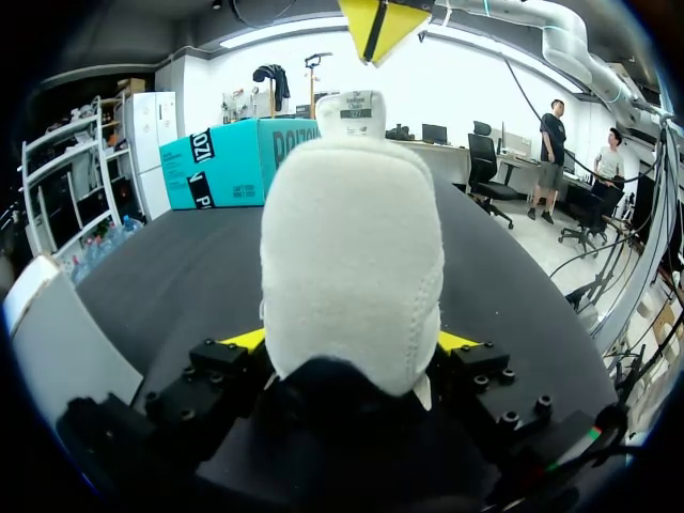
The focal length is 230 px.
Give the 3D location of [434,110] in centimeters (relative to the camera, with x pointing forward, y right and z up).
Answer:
(247.9, 119.4, 192.5)

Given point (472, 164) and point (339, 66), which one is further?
point (339, 66)

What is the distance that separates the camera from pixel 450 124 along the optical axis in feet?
8.312

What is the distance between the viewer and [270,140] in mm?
359

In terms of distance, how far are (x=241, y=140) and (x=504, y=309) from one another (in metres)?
0.428

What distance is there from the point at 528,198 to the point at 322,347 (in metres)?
4.352

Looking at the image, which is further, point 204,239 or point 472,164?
point 472,164

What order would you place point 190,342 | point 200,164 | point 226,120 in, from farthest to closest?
point 226,120 > point 200,164 > point 190,342

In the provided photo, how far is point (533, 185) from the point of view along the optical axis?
2.741 meters

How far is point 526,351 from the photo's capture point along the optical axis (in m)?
0.118

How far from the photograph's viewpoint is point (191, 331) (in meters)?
0.141

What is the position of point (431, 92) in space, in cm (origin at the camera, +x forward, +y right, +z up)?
(235.2, 114.6, 216.5)

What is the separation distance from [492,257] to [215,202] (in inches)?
18.60

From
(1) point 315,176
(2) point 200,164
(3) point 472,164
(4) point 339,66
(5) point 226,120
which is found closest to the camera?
(1) point 315,176

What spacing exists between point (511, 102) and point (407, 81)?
166.8 cm

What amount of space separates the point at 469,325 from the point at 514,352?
0.147 ft

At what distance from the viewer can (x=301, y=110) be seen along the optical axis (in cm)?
250.1

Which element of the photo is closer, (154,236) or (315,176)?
(315,176)

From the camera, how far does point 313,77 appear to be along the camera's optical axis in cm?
186.2

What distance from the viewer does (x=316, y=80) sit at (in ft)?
6.267

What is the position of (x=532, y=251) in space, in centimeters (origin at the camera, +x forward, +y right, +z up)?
(160.7, 176.8, -0.4)

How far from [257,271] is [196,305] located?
71 mm

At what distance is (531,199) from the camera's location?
2.909 meters
